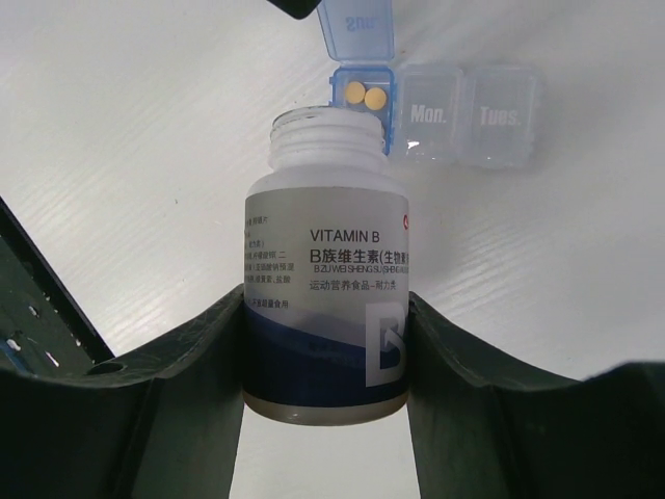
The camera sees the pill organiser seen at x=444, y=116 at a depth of 16.9 cm.
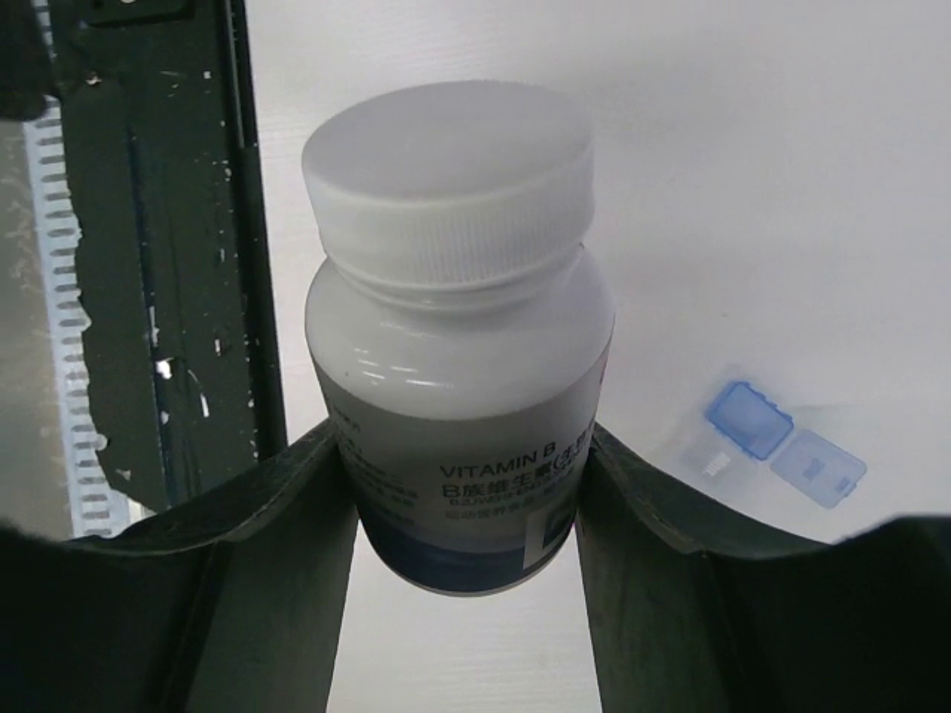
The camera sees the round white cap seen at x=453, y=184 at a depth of 6.8 cm.
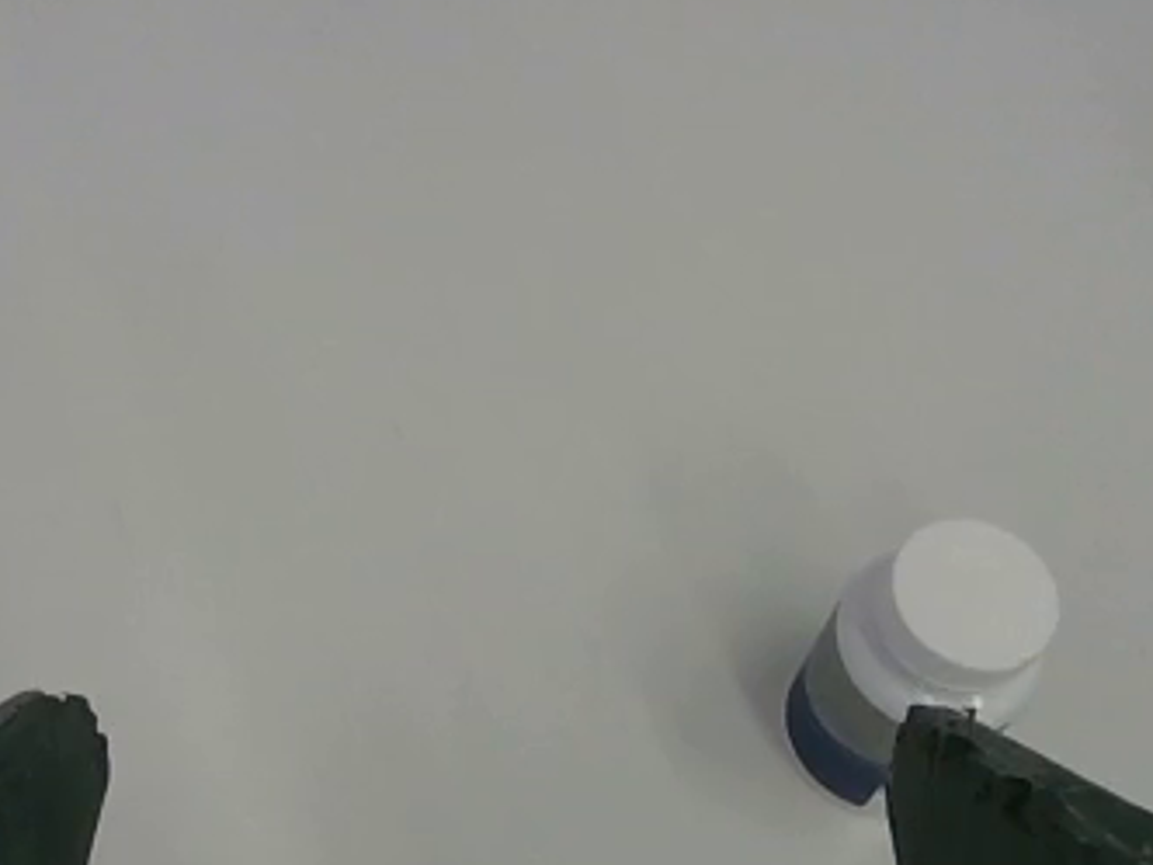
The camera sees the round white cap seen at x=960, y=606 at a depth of 30.4 cm.
